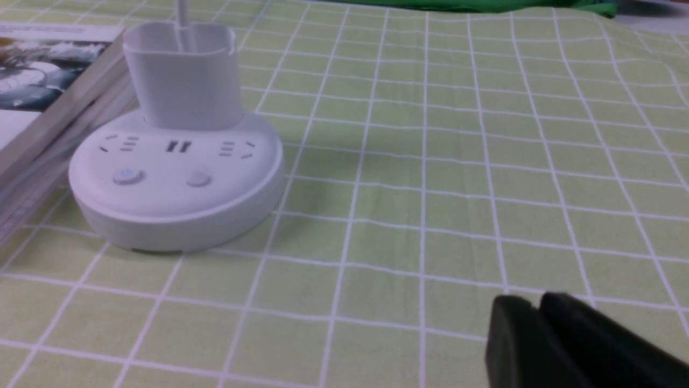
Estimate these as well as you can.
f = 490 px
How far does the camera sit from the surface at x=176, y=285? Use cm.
27.7
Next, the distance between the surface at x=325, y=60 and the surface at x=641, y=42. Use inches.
14.2
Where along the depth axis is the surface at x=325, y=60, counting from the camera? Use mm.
494
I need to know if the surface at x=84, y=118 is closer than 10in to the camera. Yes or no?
no
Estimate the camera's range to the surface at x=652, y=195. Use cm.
35.8
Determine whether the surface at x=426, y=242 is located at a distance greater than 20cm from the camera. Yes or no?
yes
